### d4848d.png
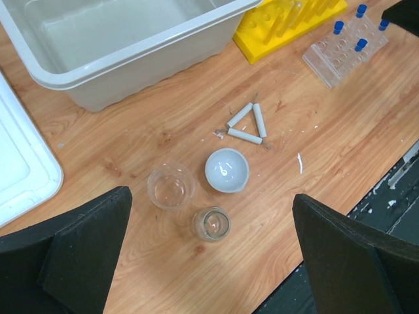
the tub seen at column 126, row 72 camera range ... 33.9 cm
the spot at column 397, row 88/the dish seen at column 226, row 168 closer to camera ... the dish seen at column 226, row 168
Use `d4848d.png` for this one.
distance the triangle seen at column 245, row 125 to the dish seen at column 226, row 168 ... 8.6 cm
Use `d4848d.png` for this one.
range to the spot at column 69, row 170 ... 39.7 cm
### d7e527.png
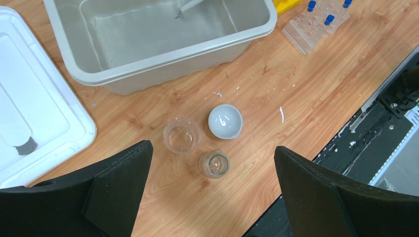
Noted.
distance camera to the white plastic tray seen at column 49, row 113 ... 36.4 cm
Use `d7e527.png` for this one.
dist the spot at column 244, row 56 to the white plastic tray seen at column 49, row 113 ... 37.9 cm
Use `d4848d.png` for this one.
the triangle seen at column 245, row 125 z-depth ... 45.4 cm
